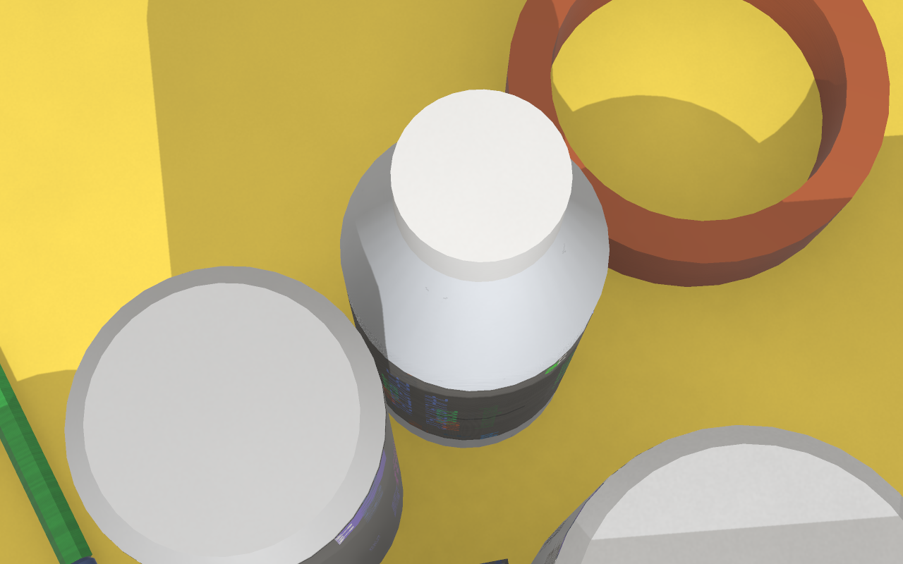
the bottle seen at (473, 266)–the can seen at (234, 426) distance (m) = 0.047
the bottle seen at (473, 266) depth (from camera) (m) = 0.235
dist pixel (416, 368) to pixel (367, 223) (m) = 0.030
